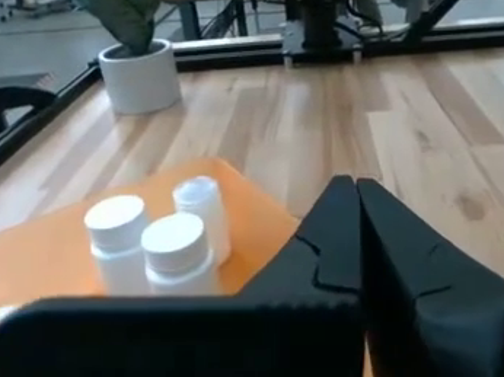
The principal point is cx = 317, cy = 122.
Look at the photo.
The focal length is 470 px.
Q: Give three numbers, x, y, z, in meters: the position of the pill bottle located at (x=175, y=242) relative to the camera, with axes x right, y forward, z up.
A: (-0.074, 0.248, -0.063)
